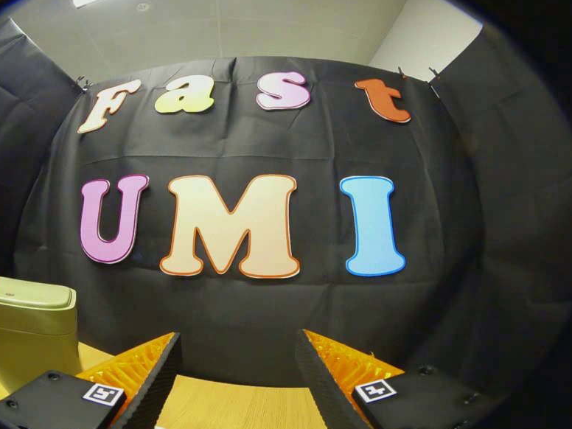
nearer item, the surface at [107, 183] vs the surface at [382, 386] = the surface at [382, 386]
